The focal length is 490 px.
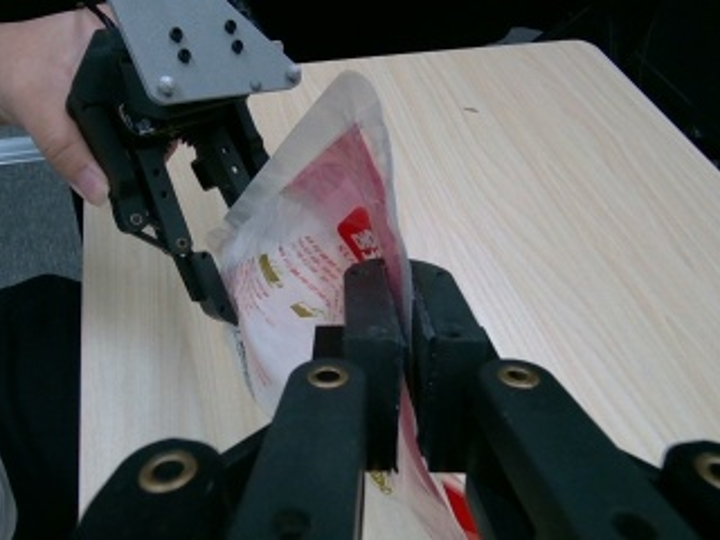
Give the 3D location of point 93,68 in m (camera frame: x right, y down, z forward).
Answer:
(-0.108, -0.082, 0.195)

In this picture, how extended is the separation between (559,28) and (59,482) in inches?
60.74

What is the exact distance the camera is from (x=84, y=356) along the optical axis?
325mm

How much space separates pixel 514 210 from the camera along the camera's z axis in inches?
17.24

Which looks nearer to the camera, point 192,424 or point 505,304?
point 192,424

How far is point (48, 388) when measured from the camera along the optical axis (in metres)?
0.381

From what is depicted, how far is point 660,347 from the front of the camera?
371 millimetres

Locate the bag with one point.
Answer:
(313, 246)

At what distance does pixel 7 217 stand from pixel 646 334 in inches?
51.44

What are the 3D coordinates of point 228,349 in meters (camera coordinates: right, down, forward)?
(-0.091, 0.055, 0.337)

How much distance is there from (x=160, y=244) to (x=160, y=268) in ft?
0.526

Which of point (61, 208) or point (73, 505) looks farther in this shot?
point (61, 208)

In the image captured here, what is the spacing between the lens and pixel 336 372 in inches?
2.86

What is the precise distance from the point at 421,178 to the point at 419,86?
0.140 metres

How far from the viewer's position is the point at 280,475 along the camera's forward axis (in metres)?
0.053

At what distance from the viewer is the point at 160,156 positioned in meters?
0.221

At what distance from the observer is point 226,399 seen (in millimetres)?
317

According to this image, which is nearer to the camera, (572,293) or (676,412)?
(676,412)
